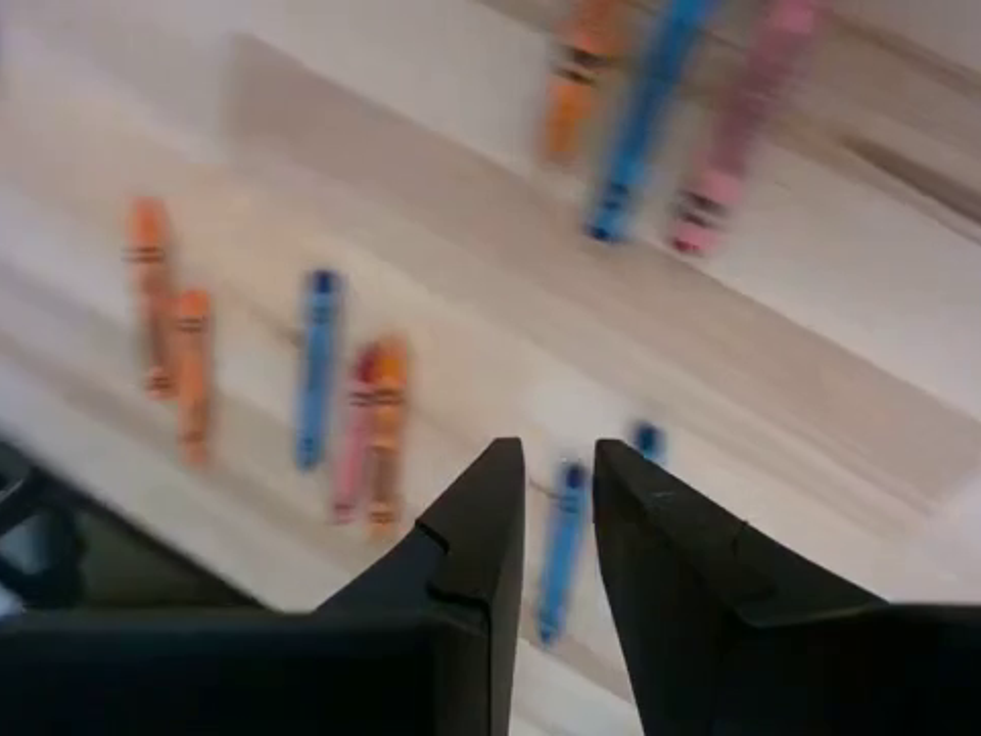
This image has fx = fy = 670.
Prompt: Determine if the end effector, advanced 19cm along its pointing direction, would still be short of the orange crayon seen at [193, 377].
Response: nope

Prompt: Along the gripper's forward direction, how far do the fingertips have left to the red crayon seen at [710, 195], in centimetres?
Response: around 5.2cm

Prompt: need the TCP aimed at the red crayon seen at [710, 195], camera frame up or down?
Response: up

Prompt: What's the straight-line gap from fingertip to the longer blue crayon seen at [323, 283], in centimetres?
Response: around 12.5cm

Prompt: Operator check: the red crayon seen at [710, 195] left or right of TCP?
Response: right

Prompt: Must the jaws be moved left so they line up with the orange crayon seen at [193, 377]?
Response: yep

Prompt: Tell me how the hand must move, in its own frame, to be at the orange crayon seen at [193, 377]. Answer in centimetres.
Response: left: 13.3cm, then down: 4.0cm, then forward: 14.2cm

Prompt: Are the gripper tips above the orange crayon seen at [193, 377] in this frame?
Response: nope

